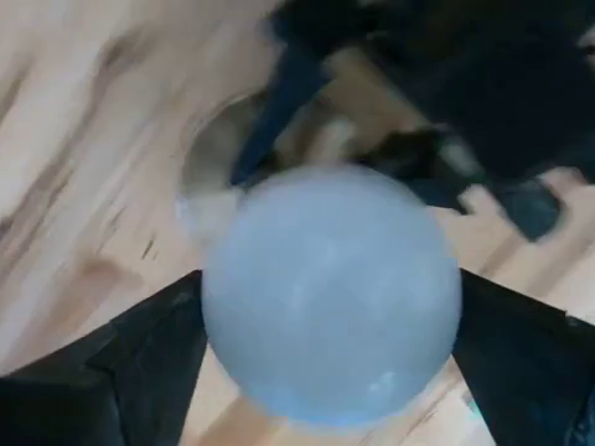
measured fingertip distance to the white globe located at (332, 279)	3.1 cm.
